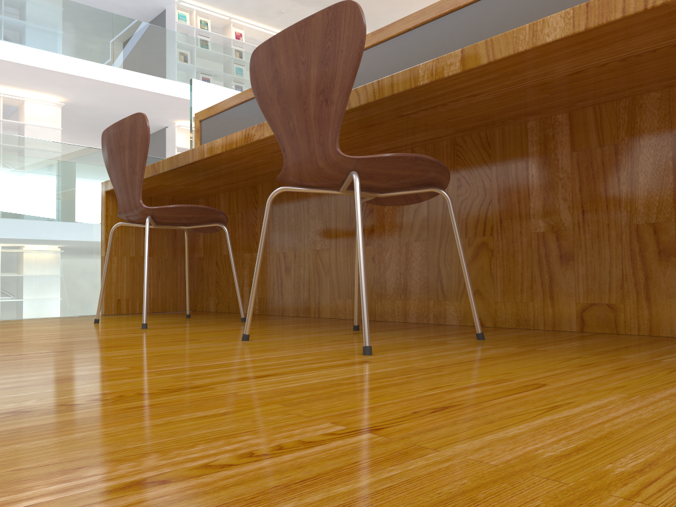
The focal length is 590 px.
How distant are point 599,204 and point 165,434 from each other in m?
1.23

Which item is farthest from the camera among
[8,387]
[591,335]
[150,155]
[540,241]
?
[150,155]

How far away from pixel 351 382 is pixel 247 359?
0.31 metres

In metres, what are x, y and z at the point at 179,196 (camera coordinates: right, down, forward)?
(-0.76, -0.28, 2.82)

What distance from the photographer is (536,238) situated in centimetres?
155

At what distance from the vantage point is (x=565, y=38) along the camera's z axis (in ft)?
3.39

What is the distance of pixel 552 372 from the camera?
84 centimetres

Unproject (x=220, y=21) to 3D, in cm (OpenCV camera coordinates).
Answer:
(-206, -406, 1024)

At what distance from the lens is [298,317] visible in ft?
7.46

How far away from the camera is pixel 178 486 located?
1.29 ft

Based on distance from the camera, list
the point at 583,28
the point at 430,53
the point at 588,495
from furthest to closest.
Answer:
the point at 430,53 → the point at 583,28 → the point at 588,495

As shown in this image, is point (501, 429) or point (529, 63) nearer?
point (501, 429)

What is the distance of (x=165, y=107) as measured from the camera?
866cm

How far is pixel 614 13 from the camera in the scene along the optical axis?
38.0 inches

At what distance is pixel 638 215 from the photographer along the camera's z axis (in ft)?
4.46

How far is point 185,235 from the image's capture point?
228 cm

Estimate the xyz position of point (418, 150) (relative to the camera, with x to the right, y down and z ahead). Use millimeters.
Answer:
(255, -326, 1861)

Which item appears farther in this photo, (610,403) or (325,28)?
(325,28)

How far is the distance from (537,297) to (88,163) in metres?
2.07

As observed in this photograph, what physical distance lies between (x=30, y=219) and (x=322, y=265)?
1.28m

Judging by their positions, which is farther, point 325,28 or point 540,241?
point 540,241

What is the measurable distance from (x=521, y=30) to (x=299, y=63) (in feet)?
1.47

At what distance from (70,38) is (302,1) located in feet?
12.5
